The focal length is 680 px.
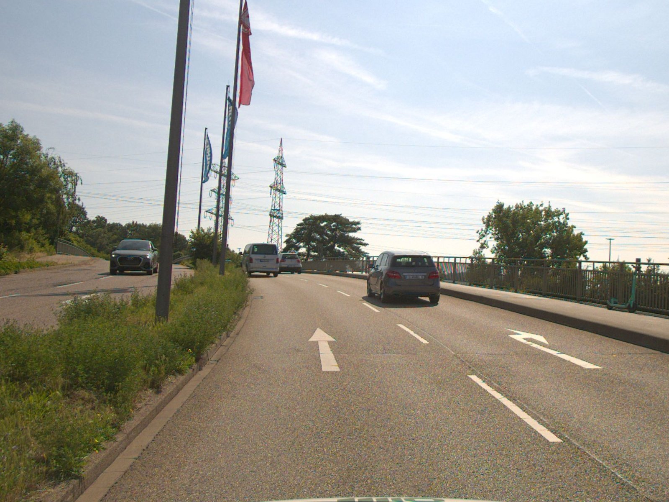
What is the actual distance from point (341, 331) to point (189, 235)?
121ft

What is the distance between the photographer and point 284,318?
15.6m

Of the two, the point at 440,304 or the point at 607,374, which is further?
the point at 440,304

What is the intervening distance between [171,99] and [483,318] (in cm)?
872

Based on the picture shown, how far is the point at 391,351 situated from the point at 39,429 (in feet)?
22.0

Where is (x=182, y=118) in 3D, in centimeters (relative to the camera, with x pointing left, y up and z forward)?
(248, 206, 1111)

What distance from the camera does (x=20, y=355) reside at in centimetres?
608

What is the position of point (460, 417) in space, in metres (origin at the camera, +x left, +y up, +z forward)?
(-1.17, -1.47, 6.25)

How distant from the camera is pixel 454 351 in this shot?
10455 millimetres

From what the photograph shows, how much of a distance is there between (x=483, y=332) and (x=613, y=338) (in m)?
2.34

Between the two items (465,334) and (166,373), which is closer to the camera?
(166,373)

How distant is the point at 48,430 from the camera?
4.01 meters

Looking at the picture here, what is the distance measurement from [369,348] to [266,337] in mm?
2164

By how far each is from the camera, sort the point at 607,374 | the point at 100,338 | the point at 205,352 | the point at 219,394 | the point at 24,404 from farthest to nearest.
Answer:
the point at 205,352 → the point at 607,374 → the point at 219,394 → the point at 100,338 → the point at 24,404

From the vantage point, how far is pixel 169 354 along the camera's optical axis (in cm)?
768

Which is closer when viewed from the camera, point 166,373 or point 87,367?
point 87,367

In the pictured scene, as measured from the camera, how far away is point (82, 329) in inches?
291

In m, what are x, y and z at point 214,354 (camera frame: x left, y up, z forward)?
(1.77, -1.46, 10.07)

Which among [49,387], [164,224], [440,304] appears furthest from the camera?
[440,304]

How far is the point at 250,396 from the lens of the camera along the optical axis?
23.7 feet

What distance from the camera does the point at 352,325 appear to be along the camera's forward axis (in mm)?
13952

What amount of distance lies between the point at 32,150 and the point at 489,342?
3541 cm

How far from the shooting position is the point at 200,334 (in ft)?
29.2
